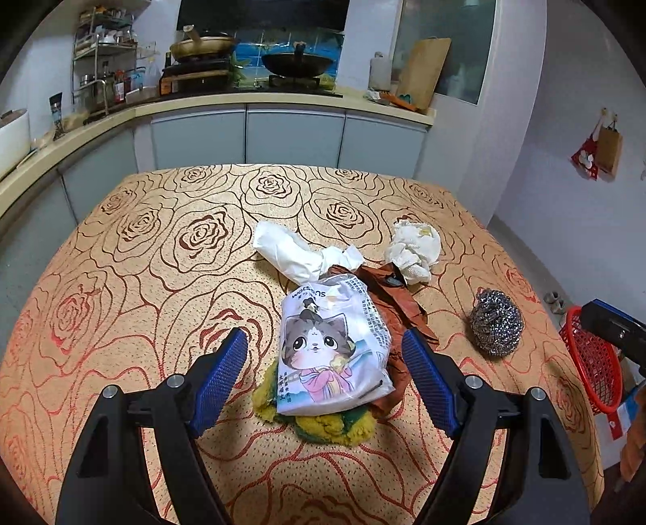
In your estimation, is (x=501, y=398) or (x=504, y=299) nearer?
(x=501, y=398)

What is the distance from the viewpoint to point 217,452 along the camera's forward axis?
10.5 cm

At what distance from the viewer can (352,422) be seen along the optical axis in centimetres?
11.4

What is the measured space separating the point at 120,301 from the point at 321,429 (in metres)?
0.195

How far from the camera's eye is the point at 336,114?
0.788 m

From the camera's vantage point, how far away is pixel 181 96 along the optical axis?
0.663 m

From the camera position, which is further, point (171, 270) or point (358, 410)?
point (171, 270)

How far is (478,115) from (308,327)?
0.926m

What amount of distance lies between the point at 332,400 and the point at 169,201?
1.073 feet

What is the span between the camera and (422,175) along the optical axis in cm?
99.1

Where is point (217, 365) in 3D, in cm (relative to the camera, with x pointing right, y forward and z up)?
(-4.0, 8.3, -3.6)

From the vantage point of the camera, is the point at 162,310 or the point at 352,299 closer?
the point at 352,299

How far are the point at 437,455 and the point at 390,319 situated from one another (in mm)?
101

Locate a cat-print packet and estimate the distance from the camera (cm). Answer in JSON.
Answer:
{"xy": [332, 355], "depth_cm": 10.8}

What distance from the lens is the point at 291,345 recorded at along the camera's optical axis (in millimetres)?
118

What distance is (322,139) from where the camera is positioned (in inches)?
33.31

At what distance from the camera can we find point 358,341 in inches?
4.70

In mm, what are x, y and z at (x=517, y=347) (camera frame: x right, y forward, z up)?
(196, 183, -80)
